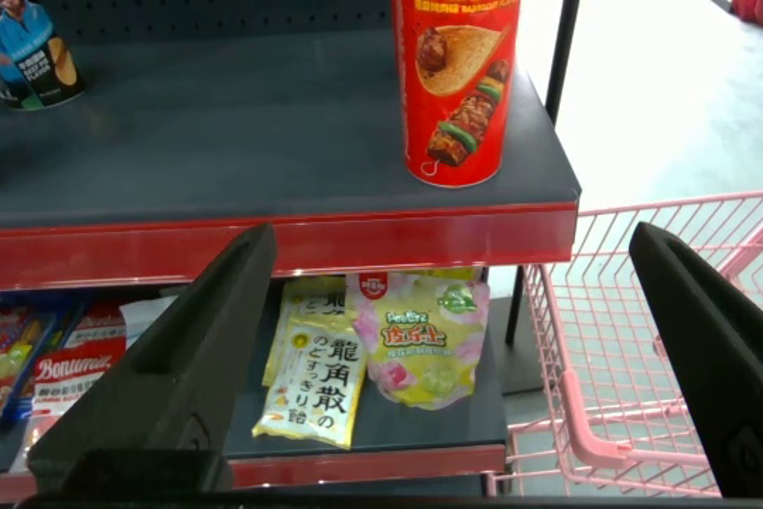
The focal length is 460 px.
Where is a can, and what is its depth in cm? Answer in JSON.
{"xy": [455, 34], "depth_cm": 22.6}
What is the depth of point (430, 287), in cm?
55.0
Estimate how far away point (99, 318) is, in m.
0.71
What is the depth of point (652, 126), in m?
2.04
